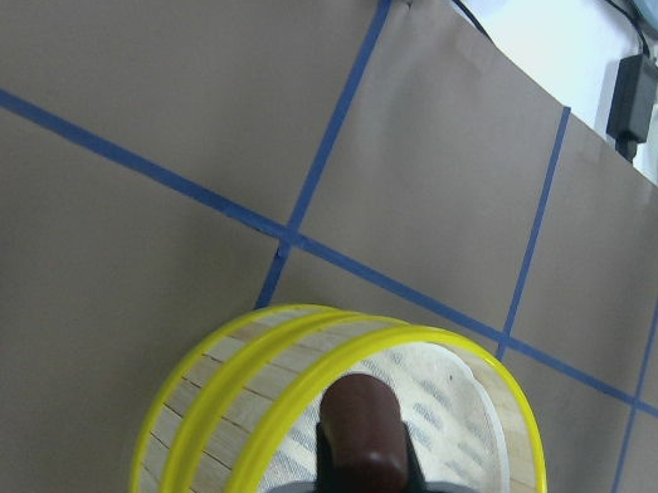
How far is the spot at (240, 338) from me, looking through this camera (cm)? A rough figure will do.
35cm.
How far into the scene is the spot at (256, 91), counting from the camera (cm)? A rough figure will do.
39cm.
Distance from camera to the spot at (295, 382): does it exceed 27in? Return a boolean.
False
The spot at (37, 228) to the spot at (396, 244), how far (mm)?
258mm.
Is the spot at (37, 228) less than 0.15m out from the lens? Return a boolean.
False
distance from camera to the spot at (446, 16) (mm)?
484mm.
